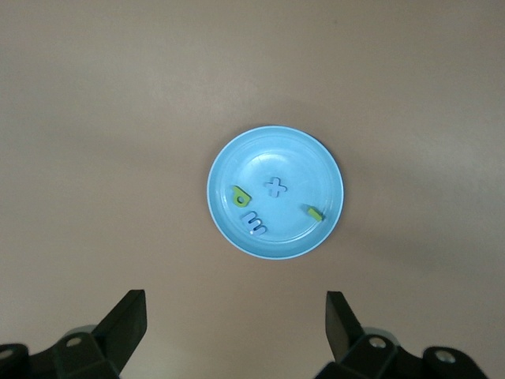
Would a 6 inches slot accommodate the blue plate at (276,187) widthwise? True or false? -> false
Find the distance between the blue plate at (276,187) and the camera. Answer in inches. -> 18.1
